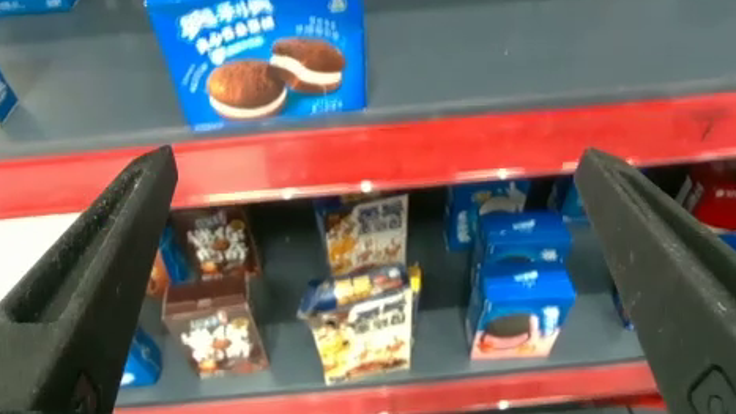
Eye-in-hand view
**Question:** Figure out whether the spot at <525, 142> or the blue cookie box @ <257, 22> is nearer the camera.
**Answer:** The blue cookie box @ <257, 22> is closest.

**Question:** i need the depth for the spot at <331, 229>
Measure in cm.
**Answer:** It's roughly 61.9 centimeters from the lens.

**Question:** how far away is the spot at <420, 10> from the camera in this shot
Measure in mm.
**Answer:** Depth: 394 millimeters.

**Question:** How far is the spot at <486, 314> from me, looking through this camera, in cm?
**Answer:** Its depth is about 57.3 centimeters.

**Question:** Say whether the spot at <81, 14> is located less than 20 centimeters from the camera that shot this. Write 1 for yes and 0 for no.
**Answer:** 0

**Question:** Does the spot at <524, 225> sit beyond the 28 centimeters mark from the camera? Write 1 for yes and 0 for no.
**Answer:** 1

